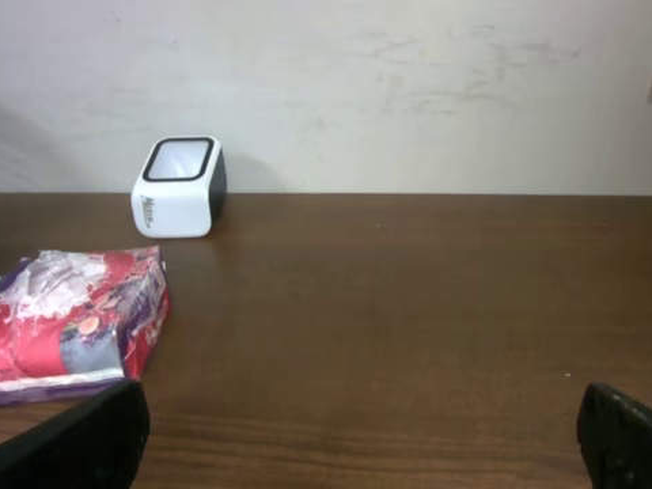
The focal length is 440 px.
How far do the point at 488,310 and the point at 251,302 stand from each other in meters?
0.217

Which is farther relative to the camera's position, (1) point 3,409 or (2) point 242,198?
(2) point 242,198

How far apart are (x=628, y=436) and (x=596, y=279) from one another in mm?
401

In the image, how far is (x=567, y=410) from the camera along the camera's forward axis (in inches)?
11.25

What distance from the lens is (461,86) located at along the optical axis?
0.544 m

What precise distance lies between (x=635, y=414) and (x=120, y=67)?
2.169ft

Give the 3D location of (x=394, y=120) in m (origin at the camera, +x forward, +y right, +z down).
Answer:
(0.577, 0.092, -0.164)

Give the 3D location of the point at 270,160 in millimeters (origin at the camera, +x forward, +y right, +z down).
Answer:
(629, -76, -118)

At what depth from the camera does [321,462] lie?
27.0 cm

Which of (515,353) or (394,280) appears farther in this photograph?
(394,280)

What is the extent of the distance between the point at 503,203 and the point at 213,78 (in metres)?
0.416

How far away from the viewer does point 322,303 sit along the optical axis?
0.410m

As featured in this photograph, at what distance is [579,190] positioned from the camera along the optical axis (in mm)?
590

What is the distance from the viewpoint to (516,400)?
297 millimetres

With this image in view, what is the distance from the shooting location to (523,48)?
20.15 inches

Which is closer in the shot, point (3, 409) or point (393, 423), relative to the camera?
point (393, 423)

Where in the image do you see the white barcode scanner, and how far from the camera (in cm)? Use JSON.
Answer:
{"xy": [178, 185], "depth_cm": 51.8}

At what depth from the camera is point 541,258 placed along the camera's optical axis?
17.76 inches
